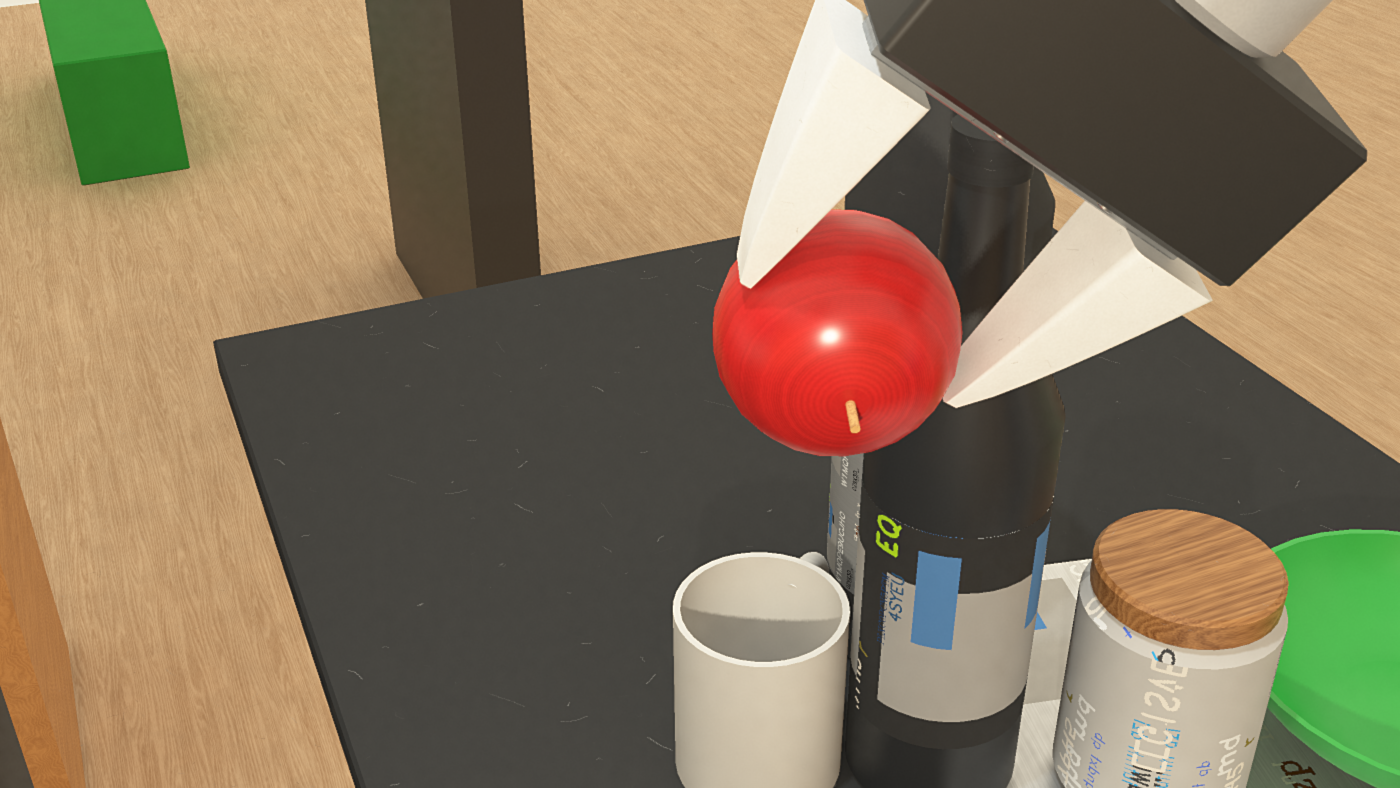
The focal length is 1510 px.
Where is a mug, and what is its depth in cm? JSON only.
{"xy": [760, 701], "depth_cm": 61.6}
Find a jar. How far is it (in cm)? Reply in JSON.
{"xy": [1170, 655], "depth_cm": 58.8}
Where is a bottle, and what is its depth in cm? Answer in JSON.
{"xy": [956, 529], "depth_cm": 57.1}
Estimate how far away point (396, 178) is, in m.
2.852
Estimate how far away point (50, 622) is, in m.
1.864
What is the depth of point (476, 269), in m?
2.408
